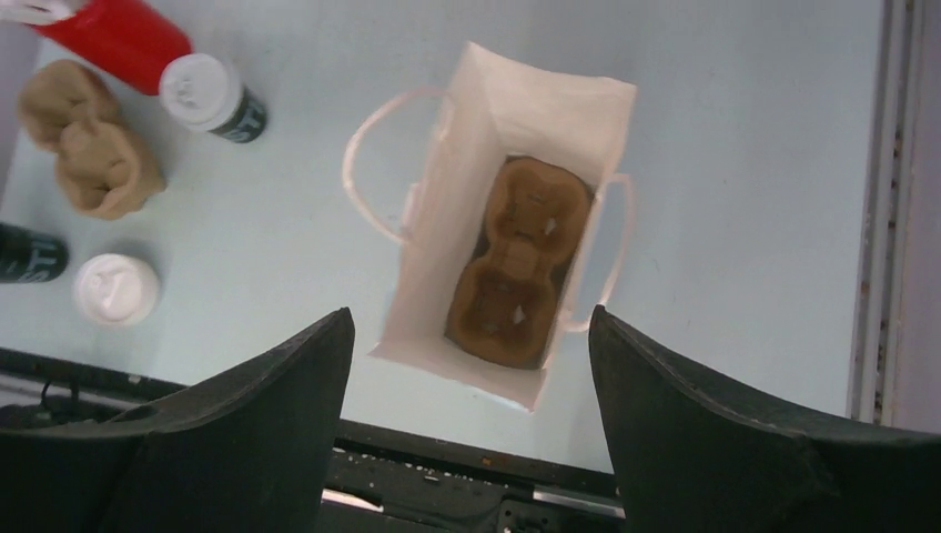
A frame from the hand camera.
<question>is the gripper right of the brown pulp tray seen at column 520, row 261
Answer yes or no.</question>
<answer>No</answer>
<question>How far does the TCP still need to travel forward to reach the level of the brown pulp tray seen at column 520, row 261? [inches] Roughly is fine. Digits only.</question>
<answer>10</answer>
